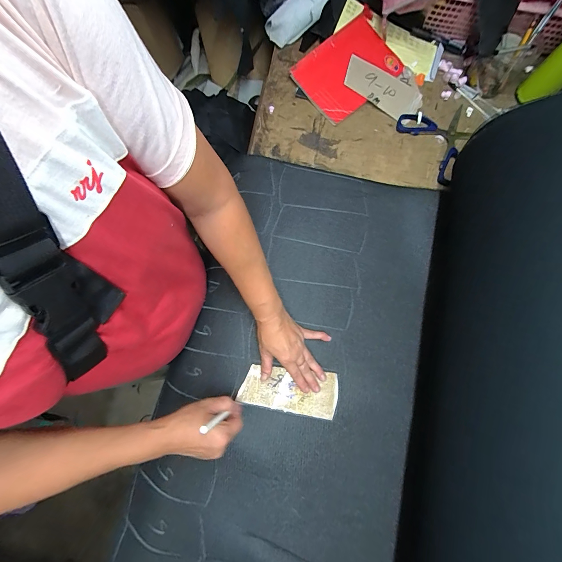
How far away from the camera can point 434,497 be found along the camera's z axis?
22.21 inches

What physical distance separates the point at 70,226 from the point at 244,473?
0.433 metres

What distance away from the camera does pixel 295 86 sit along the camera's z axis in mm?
572

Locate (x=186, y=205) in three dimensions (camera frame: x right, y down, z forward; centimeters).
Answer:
(-10.9, -8.6, 31.4)

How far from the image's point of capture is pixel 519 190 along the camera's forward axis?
44.9 centimetres

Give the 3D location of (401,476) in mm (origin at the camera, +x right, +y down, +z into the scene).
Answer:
(195, 315, 440)

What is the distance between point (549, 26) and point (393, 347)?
671 mm

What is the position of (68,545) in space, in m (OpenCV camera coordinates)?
(-0.805, 1.000, 1.035)

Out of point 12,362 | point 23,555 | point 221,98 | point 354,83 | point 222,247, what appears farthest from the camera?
point 23,555

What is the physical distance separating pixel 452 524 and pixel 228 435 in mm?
511

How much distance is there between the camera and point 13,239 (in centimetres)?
16.2

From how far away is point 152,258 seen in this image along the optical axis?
0.260 metres

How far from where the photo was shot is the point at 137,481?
0.480 m

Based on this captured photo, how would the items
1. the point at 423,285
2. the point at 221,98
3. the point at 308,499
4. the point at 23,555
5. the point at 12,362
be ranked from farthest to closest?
1. the point at 23,555
2. the point at 221,98
3. the point at 423,285
4. the point at 308,499
5. the point at 12,362

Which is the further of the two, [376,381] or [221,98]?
[221,98]

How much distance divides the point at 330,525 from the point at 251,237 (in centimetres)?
45.9

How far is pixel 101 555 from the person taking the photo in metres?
1.027

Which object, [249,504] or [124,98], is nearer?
[124,98]

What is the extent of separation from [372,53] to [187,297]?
61.5cm

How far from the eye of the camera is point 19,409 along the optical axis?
0.208 metres

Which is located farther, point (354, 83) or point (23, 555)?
point (23, 555)

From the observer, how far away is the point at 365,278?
500 mm

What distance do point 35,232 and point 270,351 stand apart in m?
0.332
